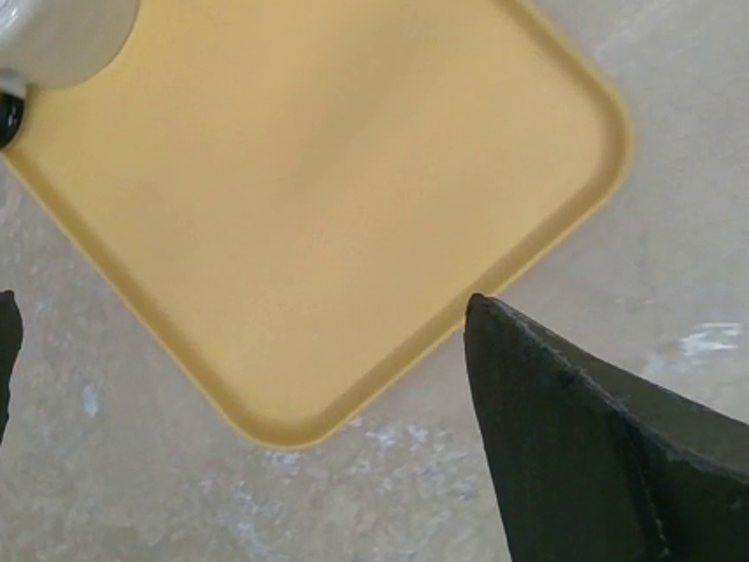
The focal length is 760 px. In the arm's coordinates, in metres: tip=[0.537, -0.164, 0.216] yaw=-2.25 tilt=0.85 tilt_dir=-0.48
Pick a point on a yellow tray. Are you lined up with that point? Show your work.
Yellow tray: pixel (344, 137)
Going straight down, the gripper lands at: (355, 234)
Error right in the picture ≈ -0.005 m
Error up in the picture ≈ 0.043 m
Picture right, in the arm's axes = (cos(yaw), sin(yaw)) = (cos(-2.25), sin(-2.25)) = (-0.628, -0.778)
Picture up, in the arm's axes = (-sin(yaw), cos(yaw)) = (0.778, -0.628)
Move = error right · picture right + error up · picture up = -0.005 · (-0.628, -0.778) + 0.043 · (0.778, -0.628) = (0.037, -0.023) m
New position = tip + move = (0.537, -0.164) + (0.037, -0.023) = (0.574, -0.187) m
Distance to move = √(0.037² + (-0.023)²) = 0.044 m
Lined up (within 0.02 m)? 0.044 ≥ 0.02, so no
